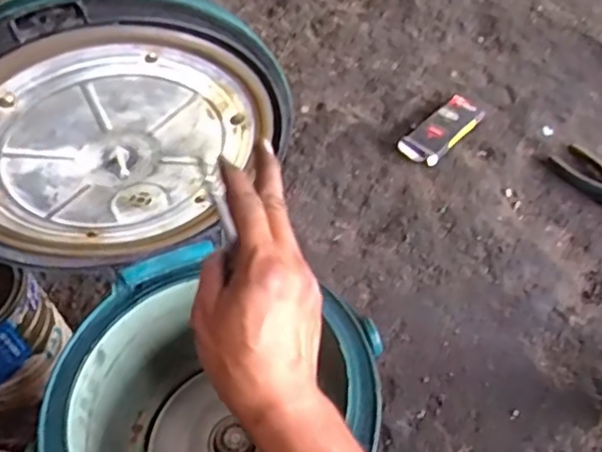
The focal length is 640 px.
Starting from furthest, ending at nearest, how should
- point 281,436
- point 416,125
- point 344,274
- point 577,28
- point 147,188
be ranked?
1. point 577,28
2. point 416,125
3. point 344,274
4. point 147,188
5. point 281,436

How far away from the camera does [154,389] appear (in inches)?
25.76

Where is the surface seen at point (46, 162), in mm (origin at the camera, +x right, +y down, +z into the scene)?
(-179, -44, 453)

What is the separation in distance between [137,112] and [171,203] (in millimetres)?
109

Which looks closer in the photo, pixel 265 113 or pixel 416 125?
pixel 265 113

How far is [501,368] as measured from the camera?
28.47 inches

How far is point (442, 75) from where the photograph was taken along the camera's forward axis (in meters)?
1.01

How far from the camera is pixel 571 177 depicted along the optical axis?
2.873 ft

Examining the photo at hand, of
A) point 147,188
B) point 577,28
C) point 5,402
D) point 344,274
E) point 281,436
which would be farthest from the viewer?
point 577,28

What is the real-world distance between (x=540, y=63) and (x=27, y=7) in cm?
86.3

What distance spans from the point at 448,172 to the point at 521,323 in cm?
24.4

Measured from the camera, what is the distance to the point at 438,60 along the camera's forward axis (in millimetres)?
1034

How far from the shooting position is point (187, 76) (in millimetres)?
431

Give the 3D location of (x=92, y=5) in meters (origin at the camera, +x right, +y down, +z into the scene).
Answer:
(-0.117, -0.124, 0.362)

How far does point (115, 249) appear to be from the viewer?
0.56 meters

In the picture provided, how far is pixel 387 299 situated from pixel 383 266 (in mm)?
49

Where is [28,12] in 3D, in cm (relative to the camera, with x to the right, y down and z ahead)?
(-14.8, -11.6, 35.1)

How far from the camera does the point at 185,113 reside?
1.507 feet

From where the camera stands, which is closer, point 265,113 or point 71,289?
point 265,113

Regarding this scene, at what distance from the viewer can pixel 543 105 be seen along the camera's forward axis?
0.96 meters

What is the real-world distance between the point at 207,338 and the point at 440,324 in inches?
17.14

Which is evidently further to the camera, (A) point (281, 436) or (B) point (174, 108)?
(B) point (174, 108)

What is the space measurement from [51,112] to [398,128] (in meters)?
0.62
